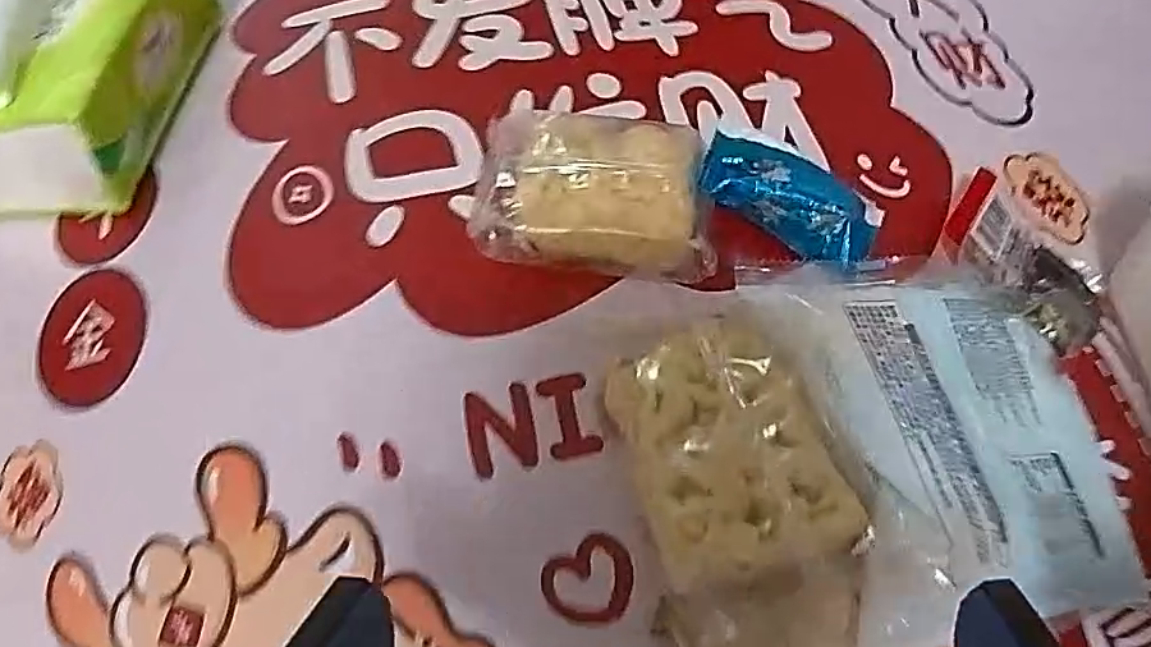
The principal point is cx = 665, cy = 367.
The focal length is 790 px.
Estimate where the blue wrapper is relative to the camera in 3D, returning x, y, z in mm with axes x right, y down, z forward. -> (44, -69, 294)
